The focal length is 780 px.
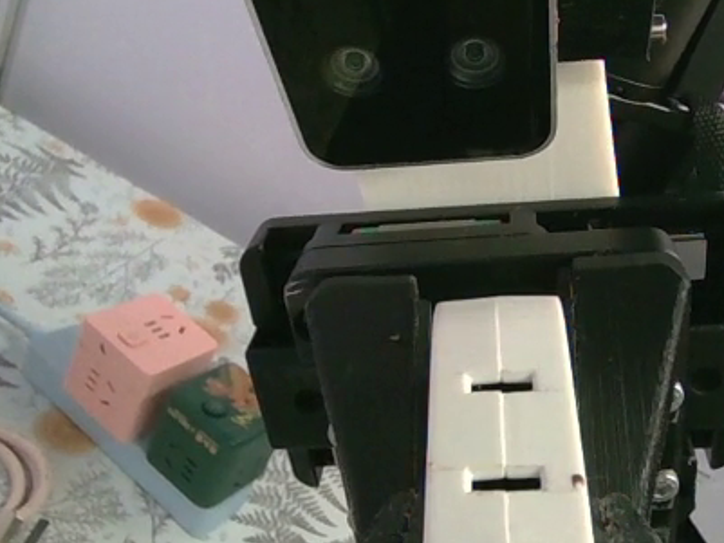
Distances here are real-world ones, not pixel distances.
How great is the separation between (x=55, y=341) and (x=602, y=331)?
49.9 cm

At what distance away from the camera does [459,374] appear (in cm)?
9.2

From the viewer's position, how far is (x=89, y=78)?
0.852m

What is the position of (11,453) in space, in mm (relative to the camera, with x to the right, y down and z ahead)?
(-202, 107, 499)

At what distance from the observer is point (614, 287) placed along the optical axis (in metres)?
0.123

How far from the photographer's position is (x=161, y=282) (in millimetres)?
701

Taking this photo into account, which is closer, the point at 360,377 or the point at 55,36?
the point at 360,377

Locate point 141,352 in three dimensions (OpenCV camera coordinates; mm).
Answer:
(-127, 48, 490)

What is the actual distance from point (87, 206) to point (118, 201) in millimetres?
33

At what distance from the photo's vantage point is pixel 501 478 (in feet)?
0.262

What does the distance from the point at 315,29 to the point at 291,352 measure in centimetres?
6.9

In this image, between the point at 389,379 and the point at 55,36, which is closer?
the point at 389,379

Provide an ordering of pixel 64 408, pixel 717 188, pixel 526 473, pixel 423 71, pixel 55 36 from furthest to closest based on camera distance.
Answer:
pixel 55 36
pixel 64 408
pixel 717 188
pixel 423 71
pixel 526 473

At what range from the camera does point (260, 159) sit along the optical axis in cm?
81.9

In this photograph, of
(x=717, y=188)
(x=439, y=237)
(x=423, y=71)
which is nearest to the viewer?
(x=423, y=71)

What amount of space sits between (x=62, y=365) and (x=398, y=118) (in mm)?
466

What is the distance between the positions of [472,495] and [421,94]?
69 millimetres

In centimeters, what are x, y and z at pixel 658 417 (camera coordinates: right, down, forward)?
(4.4, 2.2, 11.2)

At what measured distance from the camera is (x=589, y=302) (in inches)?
4.82

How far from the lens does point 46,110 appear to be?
2.903 ft

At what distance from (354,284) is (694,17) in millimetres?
127

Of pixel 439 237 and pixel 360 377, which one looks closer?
pixel 360 377

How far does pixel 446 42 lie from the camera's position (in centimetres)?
11.6
